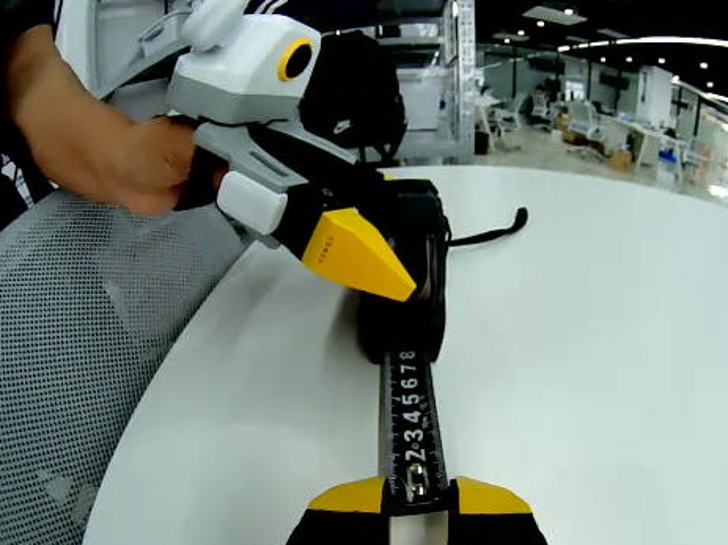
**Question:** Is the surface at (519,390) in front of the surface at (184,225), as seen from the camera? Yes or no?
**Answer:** Yes.

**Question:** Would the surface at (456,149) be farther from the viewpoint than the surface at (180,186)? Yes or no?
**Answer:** Yes.

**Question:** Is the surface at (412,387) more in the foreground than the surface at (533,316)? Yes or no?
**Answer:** Yes.

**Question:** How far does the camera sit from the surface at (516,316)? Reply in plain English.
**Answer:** The depth of the surface at (516,316) is 196mm.

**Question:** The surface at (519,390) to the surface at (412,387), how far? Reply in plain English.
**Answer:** The distance of the surface at (519,390) from the surface at (412,387) is about 57mm.

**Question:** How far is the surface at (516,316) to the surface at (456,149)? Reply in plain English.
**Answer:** Between the surface at (516,316) and the surface at (456,149), the distance is 826mm.

